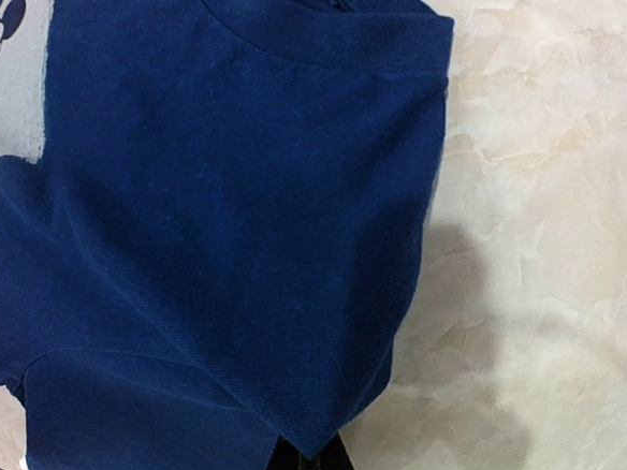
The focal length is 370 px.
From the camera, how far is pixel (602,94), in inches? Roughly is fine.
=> 4 in
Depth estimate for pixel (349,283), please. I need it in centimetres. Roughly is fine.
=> 12 cm
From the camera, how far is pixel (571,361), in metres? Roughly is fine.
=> 0.12 m
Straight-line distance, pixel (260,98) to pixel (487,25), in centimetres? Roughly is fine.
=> 9 cm
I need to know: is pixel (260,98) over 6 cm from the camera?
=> yep
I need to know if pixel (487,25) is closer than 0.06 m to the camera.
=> nope
